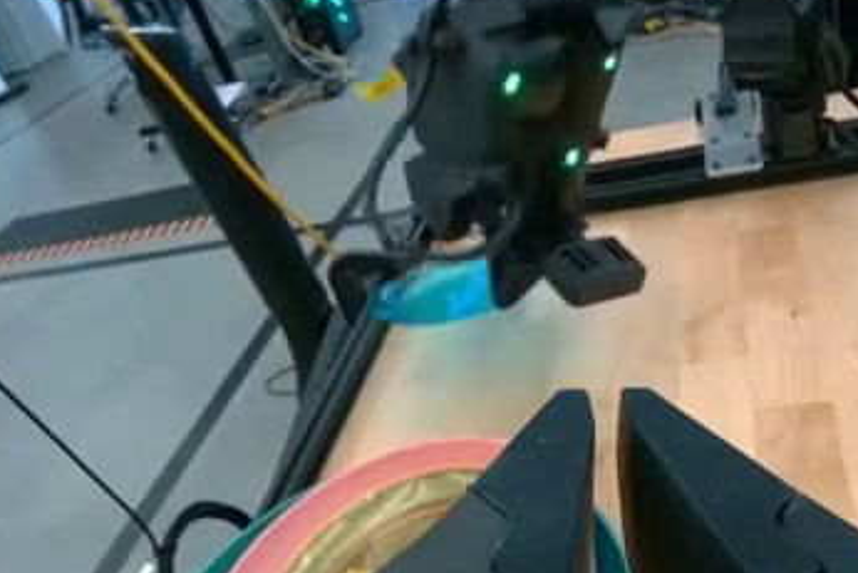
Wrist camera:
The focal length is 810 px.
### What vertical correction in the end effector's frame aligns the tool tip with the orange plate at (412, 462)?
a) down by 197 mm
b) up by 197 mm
a

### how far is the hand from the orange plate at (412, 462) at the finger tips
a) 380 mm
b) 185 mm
a

